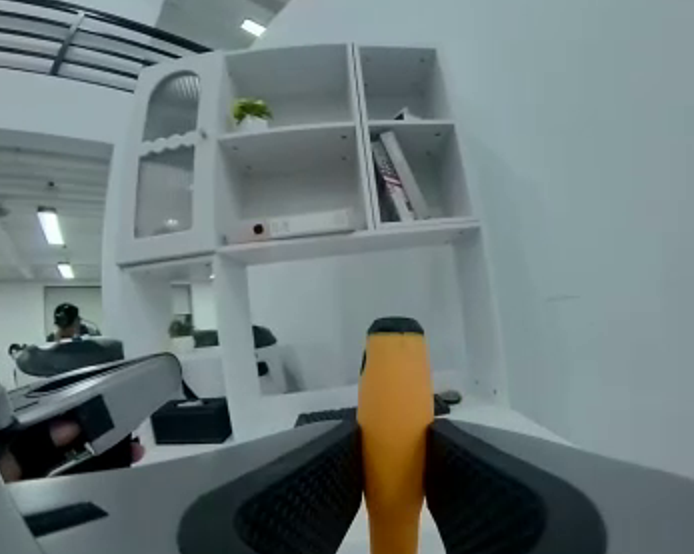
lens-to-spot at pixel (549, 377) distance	31 in.
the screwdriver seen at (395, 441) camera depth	4 in.
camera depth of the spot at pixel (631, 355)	24 in.
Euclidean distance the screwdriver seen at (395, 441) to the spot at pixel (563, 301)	36 in.
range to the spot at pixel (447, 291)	43 in.
